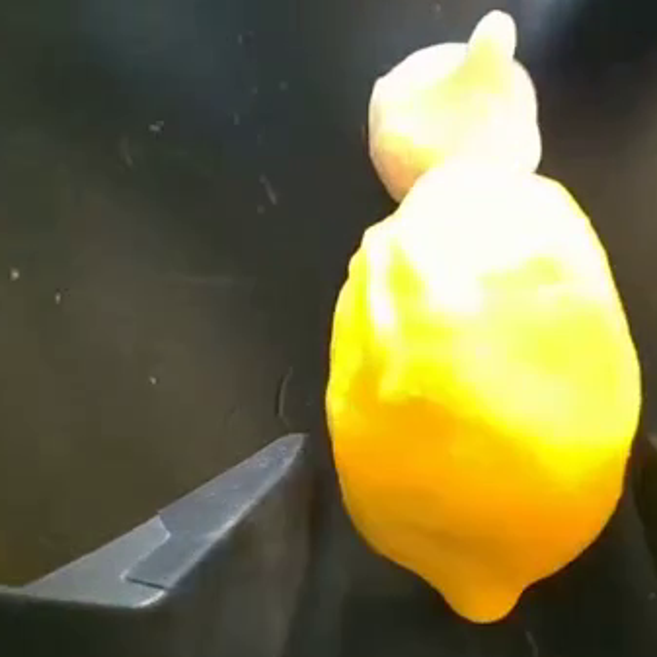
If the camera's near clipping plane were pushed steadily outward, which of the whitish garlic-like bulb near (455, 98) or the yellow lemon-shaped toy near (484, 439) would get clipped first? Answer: The yellow lemon-shaped toy.
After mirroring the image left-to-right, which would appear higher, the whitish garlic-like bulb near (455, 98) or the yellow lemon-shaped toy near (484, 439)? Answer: The whitish garlic-like bulb.
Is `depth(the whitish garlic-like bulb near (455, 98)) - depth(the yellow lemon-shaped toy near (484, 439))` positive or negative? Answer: Positive.
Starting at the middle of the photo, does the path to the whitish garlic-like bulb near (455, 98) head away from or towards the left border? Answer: Away from.
